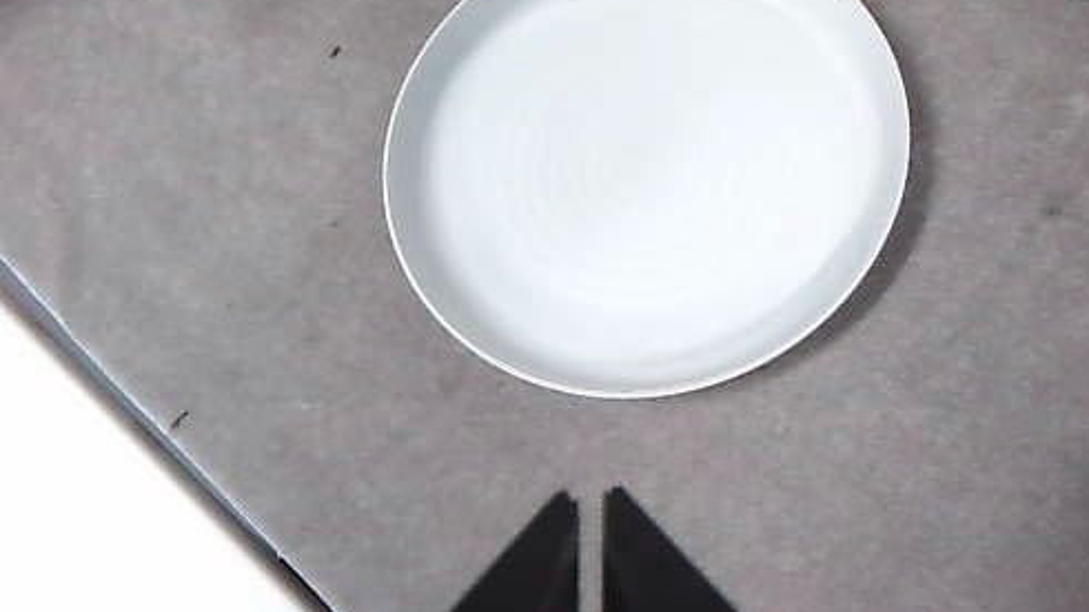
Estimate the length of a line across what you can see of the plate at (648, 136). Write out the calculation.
Real size ~ 18.5 cm
Opposite edges: (384, 157), (906, 157)
Apparent size = 906 - 384 = 522 px
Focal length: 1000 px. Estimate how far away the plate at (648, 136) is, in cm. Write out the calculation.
Depth = focal length * real size / apparent size = 1000 * 18.5 / 522 = 35.4 cm
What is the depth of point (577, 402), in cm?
34.3
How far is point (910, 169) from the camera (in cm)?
34.6
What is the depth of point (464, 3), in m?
0.382
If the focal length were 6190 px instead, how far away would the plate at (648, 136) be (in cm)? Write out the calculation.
Depth = focal length * real size / apparent size = 6190 * 18.5 / 522 = 219.4 cm
